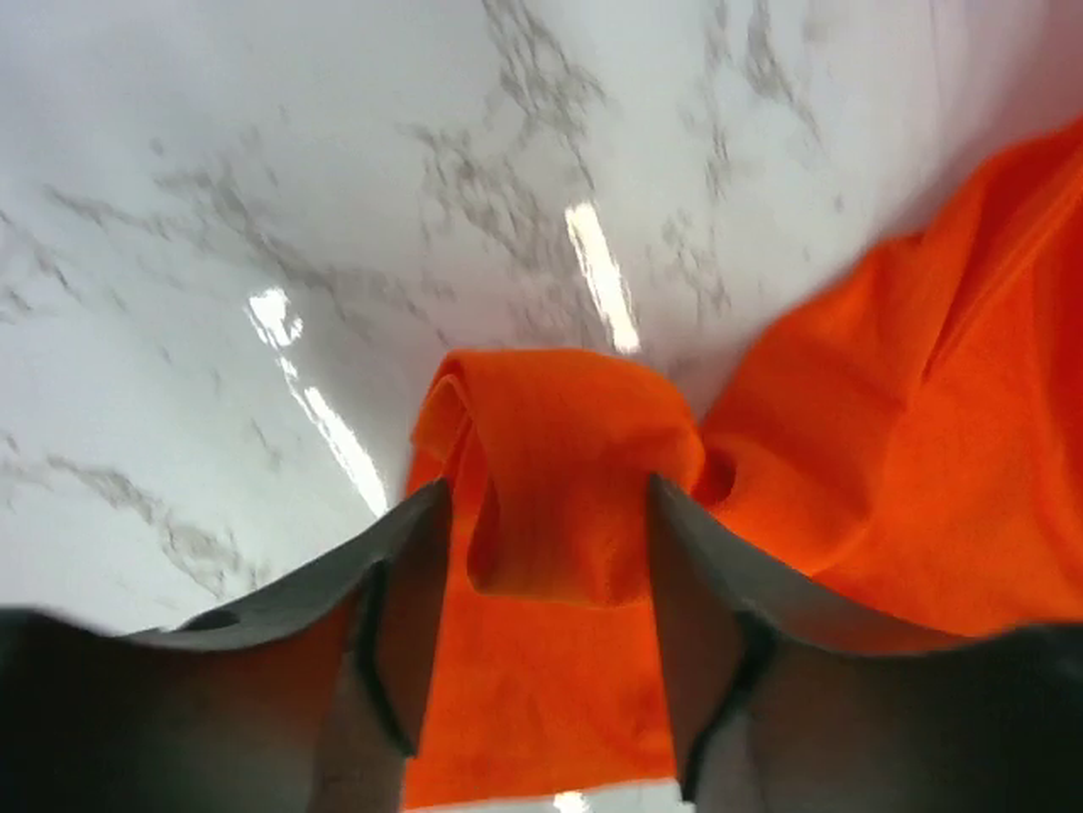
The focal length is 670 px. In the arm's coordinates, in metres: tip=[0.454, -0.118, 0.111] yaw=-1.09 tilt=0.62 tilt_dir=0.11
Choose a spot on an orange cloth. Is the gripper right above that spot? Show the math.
Orange cloth: pixel (889, 444)
Spot straight below the gripper: (544, 492)
Offset right in the picture ≈ 0.151 m
Offset up in the picture ≈ -0.026 m (measured in the arm's xy plane; from this camera angle, the point appears above the landing spot)
Picture right, in the arm's axes = (cos(yaw), sin(yaw)) = (cos(-1.09), sin(-1.09)) = (0.462, -0.887)
Picture up, in the arm's axes = (-sin(yaw), cos(yaw)) = (0.887, 0.462)
Move = offset right × picture right + offset up × picture up = 0.151 × (0.462, -0.887) + (-0.026) × (0.887, 0.462) = (0.047, -0.146) m
Goal = tip + move = (0.454, -0.118) + (0.047, -0.146) = (0.501, -0.264) m
Length of the move = √(0.047² + (-0.146)²) = 0.153 m
Lined up (within 0.02 m)? 0.153 ≥ 0.02, so no
